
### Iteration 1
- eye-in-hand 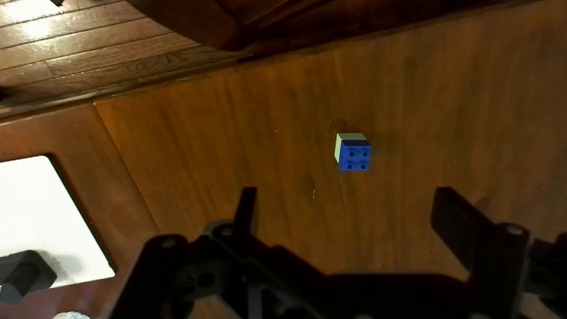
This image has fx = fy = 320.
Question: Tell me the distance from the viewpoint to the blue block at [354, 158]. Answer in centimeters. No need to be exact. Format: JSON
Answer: {"estimate_cm": 38}


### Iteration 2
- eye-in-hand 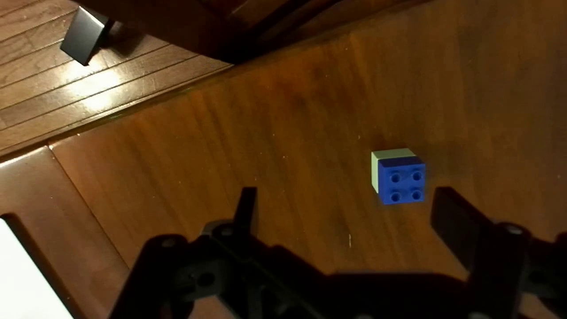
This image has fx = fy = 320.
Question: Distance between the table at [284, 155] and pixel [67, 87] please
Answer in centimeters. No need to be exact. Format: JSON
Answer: {"estimate_cm": 103}

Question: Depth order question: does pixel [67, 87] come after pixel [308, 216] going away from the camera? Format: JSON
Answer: {"estimate": true}


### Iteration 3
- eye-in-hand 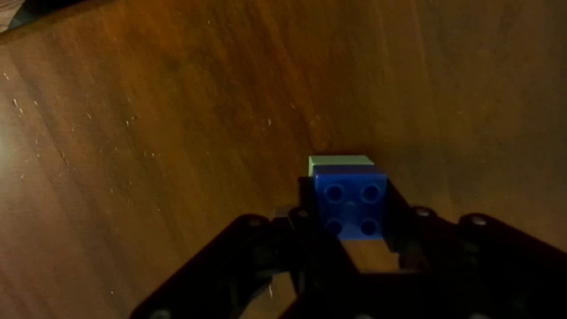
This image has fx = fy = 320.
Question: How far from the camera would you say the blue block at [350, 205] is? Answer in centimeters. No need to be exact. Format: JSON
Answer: {"estimate_cm": 15}

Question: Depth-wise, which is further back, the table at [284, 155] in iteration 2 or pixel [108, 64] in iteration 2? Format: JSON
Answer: {"estimate": "pixel [108, 64] in iteration 2"}

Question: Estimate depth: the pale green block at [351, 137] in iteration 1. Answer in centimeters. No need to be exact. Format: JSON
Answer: {"estimate_cm": 40}

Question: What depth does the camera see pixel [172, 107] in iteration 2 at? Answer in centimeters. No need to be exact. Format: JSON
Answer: {"estimate_cm": 28}

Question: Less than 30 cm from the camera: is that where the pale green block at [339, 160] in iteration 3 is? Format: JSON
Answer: {"estimate": true}

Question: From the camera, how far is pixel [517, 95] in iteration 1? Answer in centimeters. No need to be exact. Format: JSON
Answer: {"estimate_cm": 41}

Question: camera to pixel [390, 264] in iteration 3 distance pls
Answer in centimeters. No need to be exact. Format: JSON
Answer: {"estimate_cm": 21}

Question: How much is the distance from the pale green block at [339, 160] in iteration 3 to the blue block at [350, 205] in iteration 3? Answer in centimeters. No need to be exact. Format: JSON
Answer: {"estimate_cm": 3}

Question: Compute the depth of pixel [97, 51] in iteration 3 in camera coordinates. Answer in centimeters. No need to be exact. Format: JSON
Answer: {"estimate_cm": 17}

